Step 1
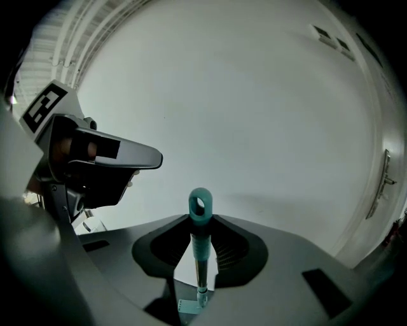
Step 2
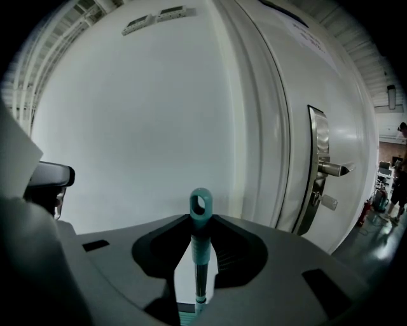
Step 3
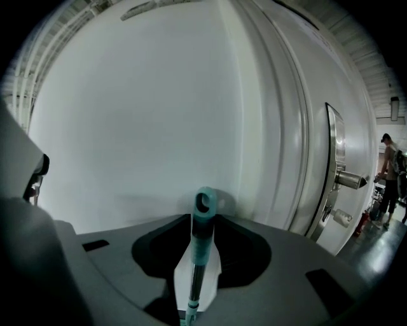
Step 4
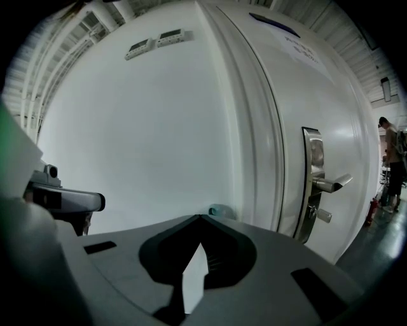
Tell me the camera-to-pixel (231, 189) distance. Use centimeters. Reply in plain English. Roughly 16.8 centimetres.
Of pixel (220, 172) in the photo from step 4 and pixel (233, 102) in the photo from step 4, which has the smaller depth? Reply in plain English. I'd say pixel (233, 102) in the photo from step 4.
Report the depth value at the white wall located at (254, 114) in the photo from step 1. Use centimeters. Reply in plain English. Roughly 17.1 centimetres from the viewpoint.
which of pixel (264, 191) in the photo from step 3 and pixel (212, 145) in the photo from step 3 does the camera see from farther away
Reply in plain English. Pixel (212, 145) in the photo from step 3 is the more distant one.
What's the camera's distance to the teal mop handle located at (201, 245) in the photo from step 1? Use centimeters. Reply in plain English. It's 9.8 centimetres away.
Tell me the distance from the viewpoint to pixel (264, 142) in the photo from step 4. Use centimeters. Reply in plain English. Pixel (264, 142) in the photo from step 4 sits about 14.1 centimetres away.
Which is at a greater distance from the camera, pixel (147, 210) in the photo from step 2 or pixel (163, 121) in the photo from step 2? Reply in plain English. Looks like pixel (147, 210) in the photo from step 2.
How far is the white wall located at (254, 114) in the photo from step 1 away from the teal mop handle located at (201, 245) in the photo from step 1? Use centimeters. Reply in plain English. Best guess: 24.0 centimetres.
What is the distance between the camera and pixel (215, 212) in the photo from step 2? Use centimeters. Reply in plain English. Approximately 16.2 centimetres.
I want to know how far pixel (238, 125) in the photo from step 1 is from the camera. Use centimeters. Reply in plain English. Close to 18.6 centimetres.
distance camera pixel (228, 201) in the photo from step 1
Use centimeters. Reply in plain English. 22.6 centimetres from the camera.
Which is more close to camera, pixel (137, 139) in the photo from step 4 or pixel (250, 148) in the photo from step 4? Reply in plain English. Pixel (250, 148) in the photo from step 4 is the nearer one.
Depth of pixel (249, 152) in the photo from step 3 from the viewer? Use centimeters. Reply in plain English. The depth is 8.3 centimetres.
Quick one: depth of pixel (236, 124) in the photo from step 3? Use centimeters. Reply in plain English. It's about 9.3 centimetres away.
